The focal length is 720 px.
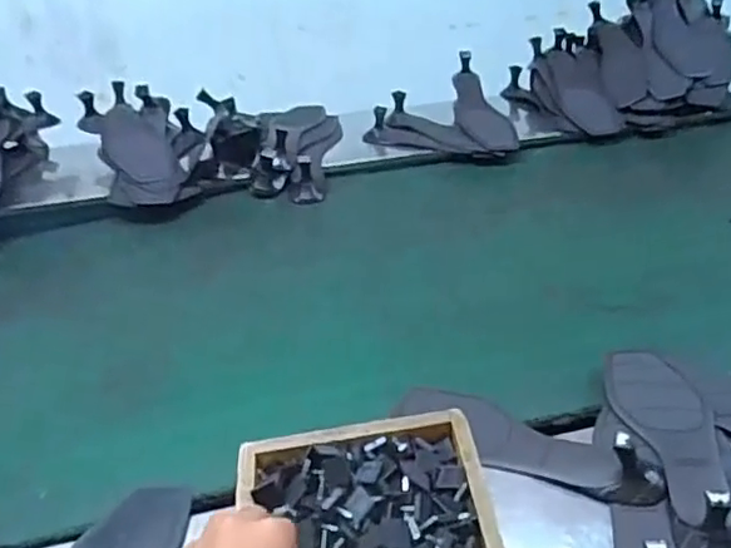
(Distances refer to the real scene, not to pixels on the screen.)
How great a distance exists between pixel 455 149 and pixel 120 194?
0.489 m

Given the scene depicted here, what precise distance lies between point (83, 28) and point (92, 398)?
1332 mm

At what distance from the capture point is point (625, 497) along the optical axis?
0.549 m

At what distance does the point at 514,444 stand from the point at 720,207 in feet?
1.771

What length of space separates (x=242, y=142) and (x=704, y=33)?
79.0cm

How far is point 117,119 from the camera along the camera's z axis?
113.2cm

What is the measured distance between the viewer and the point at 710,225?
2.963 feet

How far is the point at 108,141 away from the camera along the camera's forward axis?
1109 mm

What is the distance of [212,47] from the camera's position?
1890mm

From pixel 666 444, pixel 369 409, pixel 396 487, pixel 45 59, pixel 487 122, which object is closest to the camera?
pixel 396 487

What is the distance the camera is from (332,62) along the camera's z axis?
197.2cm

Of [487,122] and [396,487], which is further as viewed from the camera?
[487,122]

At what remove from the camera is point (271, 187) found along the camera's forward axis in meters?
1.055

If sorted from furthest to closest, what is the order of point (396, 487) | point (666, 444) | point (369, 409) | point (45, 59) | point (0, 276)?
point (45, 59)
point (0, 276)
point (369, 409)
point (666, 444)
point (396, 487)

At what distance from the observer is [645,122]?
111.7cm

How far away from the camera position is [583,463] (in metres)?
0.590

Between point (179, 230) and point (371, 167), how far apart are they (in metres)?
0.288

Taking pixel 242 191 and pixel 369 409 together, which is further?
pixel 242 191

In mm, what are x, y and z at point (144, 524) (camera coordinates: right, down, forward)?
(-174, 199, 587)

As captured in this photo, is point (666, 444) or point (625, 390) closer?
point (666, 444)

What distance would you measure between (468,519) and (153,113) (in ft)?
2.844

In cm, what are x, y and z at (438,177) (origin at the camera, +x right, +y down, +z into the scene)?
(10.6, -14.0, 103.8)

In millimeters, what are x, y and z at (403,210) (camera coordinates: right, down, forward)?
(52, -88, 993)
